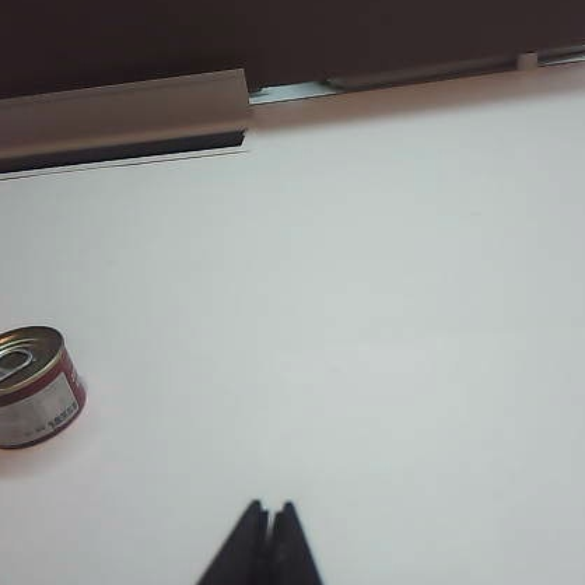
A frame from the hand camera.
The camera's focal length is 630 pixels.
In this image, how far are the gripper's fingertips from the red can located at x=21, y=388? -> 0.251 meters
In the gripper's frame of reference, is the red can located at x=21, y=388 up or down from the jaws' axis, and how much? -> 0.121 meters down
